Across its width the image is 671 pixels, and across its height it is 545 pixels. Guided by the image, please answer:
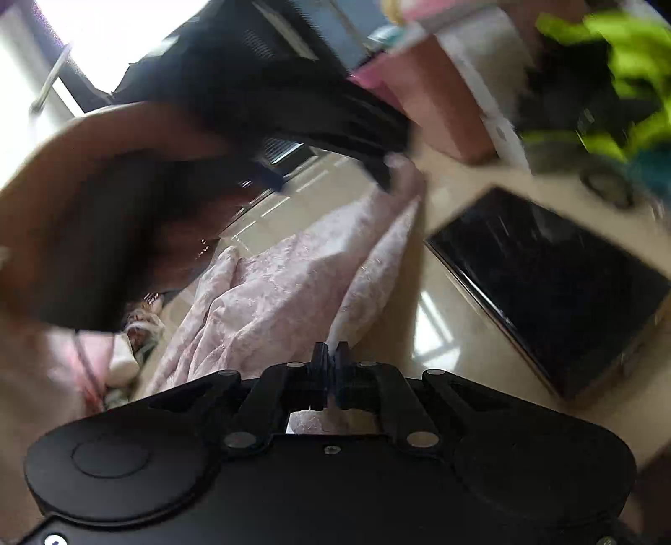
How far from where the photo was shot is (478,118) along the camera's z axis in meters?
0.24

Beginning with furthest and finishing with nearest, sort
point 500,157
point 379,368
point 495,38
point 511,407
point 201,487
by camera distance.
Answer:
1. point 500,157
2. point 495,38
3. point 379,368
4. point 511,407
5. point 201,487

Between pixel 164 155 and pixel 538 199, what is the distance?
0.23 meters

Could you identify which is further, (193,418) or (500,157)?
(500,157)

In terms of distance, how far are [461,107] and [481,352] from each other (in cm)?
22.4

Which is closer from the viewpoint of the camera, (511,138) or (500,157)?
(511,138)

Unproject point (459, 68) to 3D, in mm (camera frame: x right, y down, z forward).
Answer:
(107, -167, 201)

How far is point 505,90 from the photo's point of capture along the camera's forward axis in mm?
189

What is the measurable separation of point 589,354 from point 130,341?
1.998ft

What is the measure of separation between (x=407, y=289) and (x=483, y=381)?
3.67 inches

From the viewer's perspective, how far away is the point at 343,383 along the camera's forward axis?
0.10 metres

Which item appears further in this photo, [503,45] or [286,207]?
[286,207]

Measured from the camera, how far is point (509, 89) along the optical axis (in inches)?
7.37

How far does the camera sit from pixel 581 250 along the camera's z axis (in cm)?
12.2

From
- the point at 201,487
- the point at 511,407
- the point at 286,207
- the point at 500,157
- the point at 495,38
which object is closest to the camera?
the point at 201,487

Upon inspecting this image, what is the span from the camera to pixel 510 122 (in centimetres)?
18.8

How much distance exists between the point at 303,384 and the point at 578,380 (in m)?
0.11

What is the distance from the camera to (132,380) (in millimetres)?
430

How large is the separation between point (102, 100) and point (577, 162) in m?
1.19

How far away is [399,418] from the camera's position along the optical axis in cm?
6.4

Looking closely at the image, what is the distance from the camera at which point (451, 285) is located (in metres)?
0.18

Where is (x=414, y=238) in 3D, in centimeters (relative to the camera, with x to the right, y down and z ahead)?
(6.9, -2.7, 24.9)

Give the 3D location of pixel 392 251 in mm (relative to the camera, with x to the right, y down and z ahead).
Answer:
(44, -14, 218)
